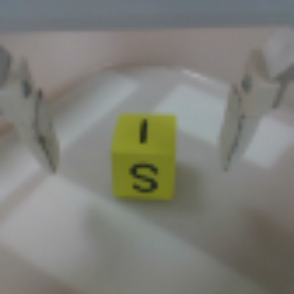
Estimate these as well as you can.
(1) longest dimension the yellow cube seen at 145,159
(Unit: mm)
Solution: 44 mm
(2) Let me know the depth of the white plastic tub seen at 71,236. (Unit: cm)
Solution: 18.4 cm
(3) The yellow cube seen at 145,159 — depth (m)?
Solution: 0.175 m
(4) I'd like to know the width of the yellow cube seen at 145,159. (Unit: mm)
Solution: 28 mm
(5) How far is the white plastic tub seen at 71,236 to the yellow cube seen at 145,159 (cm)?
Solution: 5.4 cm
